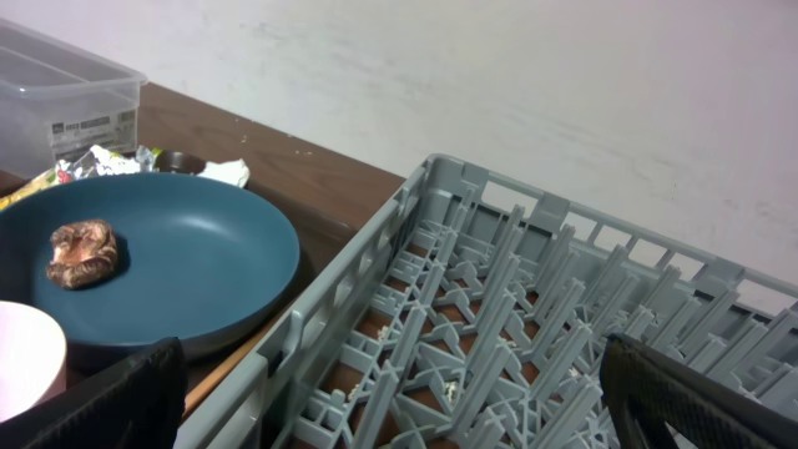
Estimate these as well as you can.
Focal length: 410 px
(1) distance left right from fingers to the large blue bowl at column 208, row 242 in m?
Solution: Something like 0.170 m left.
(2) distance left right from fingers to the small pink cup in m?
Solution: Something like 0.154 m left.
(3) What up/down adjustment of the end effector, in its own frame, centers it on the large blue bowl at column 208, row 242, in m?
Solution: Move the gripper 0.097 m down.
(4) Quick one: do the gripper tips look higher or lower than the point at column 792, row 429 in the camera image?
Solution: The gripper tips are higher in the camera image.
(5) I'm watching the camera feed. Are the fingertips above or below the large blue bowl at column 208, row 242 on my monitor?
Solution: The fingertips appear below the large blue bowl at column 208, row 242 in the photo.
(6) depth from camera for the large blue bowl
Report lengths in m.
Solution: Maybe 0.366 m.
